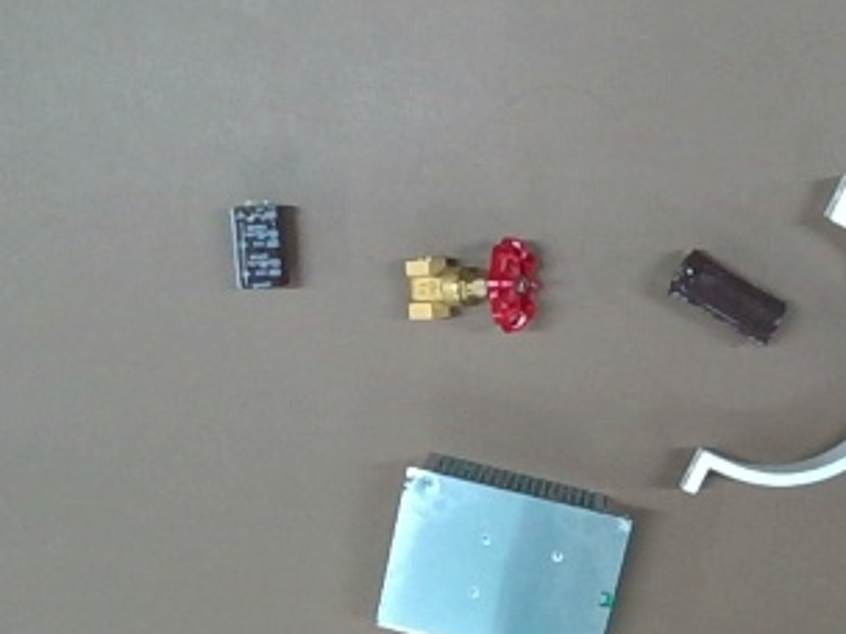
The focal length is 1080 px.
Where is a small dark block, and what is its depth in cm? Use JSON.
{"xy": [708, 282], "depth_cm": 59.7}
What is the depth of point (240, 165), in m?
0.623
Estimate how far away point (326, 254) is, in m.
0.629
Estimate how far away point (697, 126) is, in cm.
60.7
